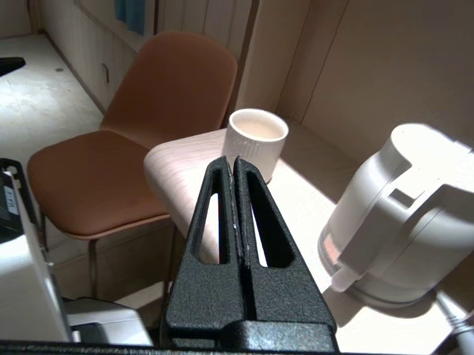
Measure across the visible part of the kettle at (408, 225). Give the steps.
True size ≈ 21.6 cm
Edge pixels: (361, 299), (461, 144)
Apparent size = sqrt((461 - 361)^2 + (299 - 144)^2) = 184 px
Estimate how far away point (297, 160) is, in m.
0.644
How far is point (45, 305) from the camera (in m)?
0.338
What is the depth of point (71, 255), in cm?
133.1
